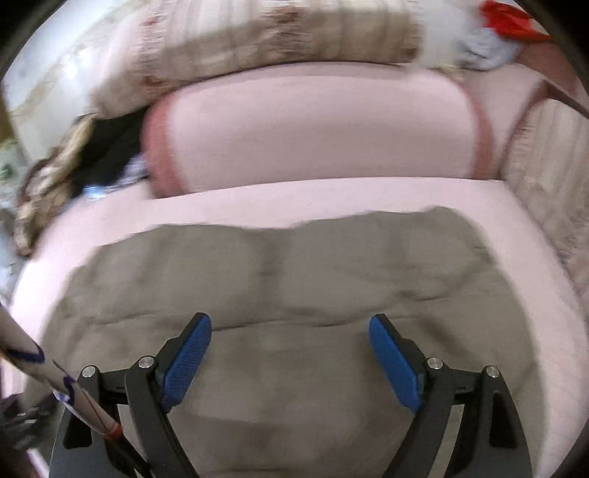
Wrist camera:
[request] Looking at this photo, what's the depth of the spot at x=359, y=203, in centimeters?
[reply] approximately 33.9 centimeters
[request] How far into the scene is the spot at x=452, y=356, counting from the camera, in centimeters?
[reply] approximately 10.2 centimeters
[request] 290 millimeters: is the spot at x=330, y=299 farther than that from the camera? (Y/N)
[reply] N
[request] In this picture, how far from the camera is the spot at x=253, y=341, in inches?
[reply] approximately 4.7 inches
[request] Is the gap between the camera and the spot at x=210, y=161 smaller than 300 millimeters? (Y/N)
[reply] N
